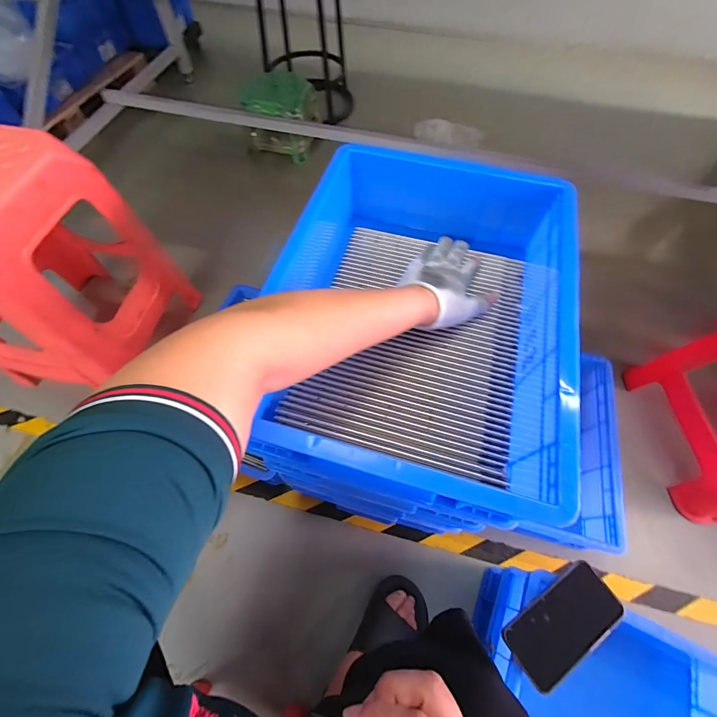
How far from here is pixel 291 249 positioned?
0.381 m

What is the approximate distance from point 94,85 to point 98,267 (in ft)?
2.864

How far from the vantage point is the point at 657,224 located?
144.9cm

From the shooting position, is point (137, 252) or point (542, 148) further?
point (542, 148)

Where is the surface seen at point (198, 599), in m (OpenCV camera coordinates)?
(-0.293, 0.442, 0.631)

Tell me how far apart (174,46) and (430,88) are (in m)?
1.137

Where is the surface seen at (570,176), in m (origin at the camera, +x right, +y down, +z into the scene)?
(0.989, -0.849, 1.602)

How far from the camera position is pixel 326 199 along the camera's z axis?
1.450ft

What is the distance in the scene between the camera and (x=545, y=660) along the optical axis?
0.437 metres

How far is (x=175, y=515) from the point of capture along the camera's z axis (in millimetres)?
149

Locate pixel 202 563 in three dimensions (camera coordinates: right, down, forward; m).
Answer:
(-0.296, 0.388, 0.652)

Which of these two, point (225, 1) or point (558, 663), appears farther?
point (225, 1)

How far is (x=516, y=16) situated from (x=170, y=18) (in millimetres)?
1362

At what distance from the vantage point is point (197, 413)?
17.9cm

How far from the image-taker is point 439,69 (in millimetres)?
1605

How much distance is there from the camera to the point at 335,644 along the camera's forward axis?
61.0 cm

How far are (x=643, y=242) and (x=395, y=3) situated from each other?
1472 millimetres

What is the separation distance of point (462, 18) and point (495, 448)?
1.851 metres

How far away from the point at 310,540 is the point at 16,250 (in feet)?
2.265

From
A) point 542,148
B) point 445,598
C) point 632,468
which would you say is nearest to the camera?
point 445,598

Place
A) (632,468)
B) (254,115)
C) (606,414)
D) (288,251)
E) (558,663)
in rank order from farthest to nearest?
(254,115), (632,468), (606,414), (558,663), (288,251)

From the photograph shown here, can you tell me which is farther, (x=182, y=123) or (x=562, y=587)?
(x=182, y=123)

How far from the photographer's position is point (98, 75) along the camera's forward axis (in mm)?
1324
